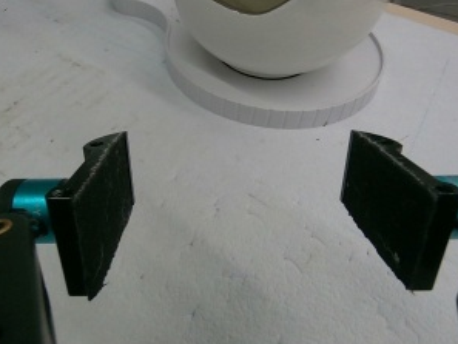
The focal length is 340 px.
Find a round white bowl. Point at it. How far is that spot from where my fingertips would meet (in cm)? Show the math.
Where the fingertips would meet: at (237, 192), depth ≈ 11.2 cm
Round white bowl: at (279, 43), depth ≈ 18.1 cm
Ahead = object depth - fingertip depth = 18.1 - 11.2 = 6.9 cm
Right of the fingertips ≈ 2.9 cm
Down from the fingertips ≈ -7.6 cm
Total distance = √(ahead² + right² + down²) = √(6.9² + 2.9² + (-7.6)²) = 10.7 cm
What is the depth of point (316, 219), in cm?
17.6
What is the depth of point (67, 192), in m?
0.075
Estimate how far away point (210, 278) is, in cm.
15.5
